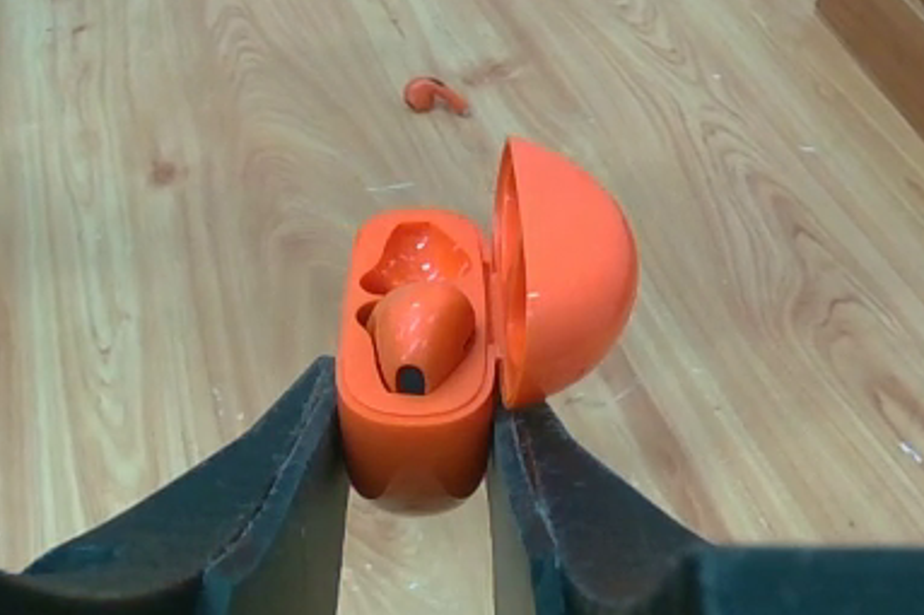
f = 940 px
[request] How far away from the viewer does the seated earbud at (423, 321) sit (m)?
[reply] ~0.119 meters
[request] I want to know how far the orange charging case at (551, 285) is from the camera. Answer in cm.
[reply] ~11.2 centimeters
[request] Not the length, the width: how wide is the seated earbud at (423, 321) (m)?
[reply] ~0.014 meters
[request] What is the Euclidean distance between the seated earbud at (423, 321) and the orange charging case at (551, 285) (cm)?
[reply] ~1.8 centimeters
